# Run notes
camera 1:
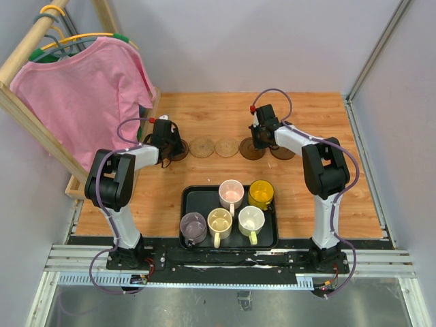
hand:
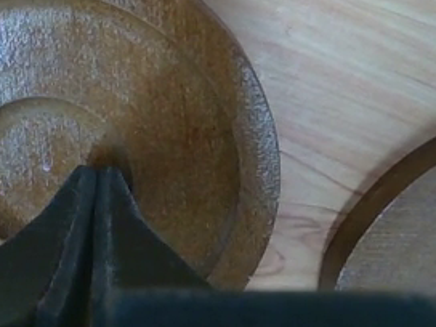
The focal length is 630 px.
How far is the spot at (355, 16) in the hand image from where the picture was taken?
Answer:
14.4 centimeters.
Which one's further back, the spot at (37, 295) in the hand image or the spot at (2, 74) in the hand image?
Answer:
The spot at (2, 74) in the hand image.
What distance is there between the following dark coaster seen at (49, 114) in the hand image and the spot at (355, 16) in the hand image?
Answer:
7.3 centimeters.
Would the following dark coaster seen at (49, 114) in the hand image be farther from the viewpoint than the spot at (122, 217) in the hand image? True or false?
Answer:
True.
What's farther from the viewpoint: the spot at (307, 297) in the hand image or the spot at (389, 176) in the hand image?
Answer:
The spot at (389, 176) in the hand image.
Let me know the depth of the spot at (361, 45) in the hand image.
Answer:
14.7 centimeters.
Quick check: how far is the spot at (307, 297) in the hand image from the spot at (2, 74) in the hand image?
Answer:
11.7 centimeters.
